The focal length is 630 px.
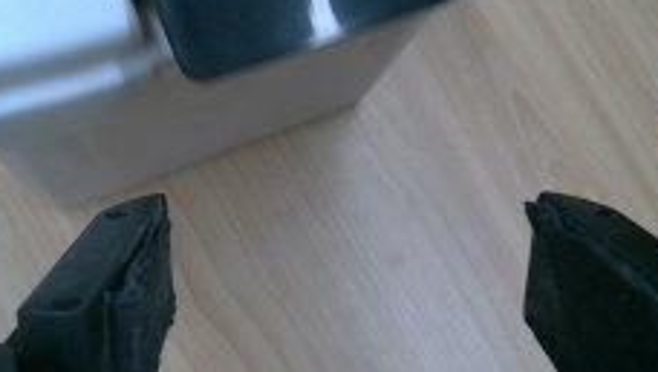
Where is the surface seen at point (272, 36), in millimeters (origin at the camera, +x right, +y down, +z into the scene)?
(-12, -31, 130)

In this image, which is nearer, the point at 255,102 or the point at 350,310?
the point at 255,102

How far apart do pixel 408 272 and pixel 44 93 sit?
0.188 meters

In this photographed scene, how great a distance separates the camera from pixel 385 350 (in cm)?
27.4

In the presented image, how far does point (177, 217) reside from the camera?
0.878 ft

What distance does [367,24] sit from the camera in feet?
0.448

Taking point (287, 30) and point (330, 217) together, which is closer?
point (287, 30)

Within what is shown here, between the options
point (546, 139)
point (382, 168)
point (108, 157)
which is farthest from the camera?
point (546, 139)

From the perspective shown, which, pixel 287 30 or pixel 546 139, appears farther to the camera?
pixel 546 139

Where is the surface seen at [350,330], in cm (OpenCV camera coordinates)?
(0.9, 6.3, 27.3)

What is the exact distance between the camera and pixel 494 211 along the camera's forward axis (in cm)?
30.5

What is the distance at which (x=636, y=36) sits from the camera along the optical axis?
35.4cm

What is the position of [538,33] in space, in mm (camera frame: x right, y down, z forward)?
(110, -81, 339)

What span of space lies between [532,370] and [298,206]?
0.129m

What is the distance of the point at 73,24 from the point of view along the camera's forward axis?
13.2 cm

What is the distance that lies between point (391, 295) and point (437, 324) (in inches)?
0.96

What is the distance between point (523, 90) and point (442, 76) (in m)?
0.044

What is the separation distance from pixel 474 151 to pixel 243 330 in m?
0.141

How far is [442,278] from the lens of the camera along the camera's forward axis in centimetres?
28.9

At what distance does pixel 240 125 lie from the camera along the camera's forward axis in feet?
0.812

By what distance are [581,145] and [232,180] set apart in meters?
0.179

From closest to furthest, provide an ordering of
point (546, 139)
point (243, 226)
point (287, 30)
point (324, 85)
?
point (287, 30), point (324, 85), point (243, 226), point (546, 139)

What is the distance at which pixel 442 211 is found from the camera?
29.8cm
